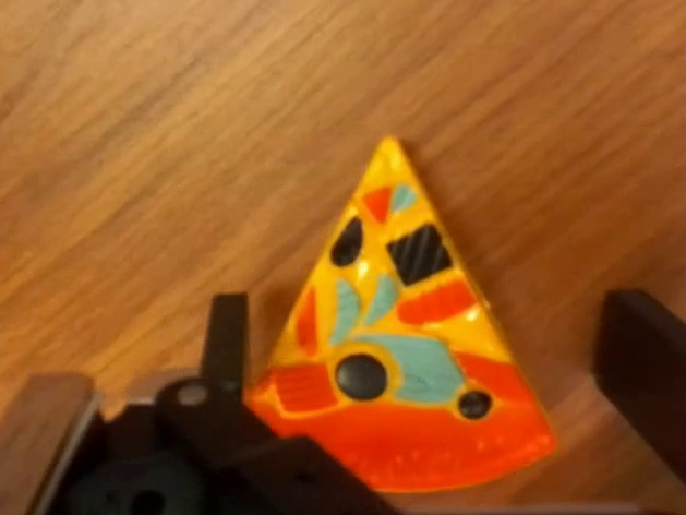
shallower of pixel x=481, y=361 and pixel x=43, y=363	pixel x=481, y=361
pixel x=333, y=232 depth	0.170 m
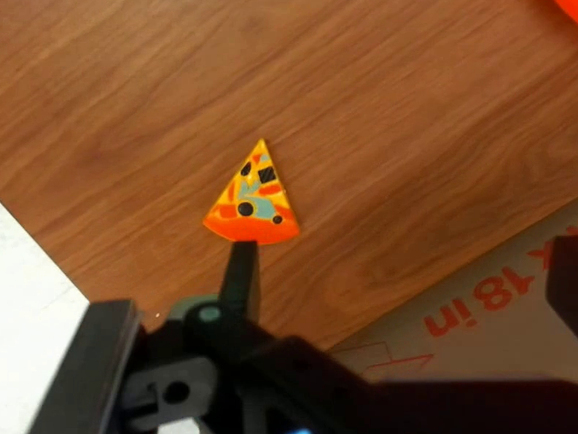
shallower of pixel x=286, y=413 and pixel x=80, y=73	pixel x=286, y=413
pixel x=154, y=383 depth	0.110 m
